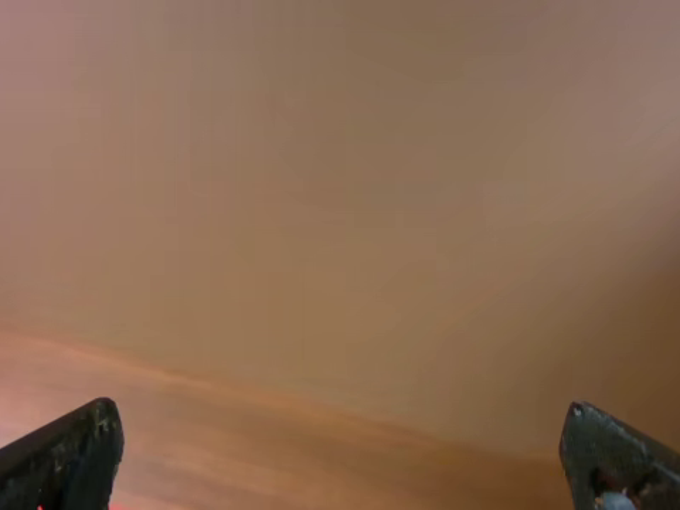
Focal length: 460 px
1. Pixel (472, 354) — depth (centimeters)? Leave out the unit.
67.8
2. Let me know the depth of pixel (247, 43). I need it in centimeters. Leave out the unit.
56.1
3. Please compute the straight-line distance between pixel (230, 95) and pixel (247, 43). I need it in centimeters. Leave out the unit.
6.8
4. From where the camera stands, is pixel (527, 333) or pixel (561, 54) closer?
pixel (561, 54)
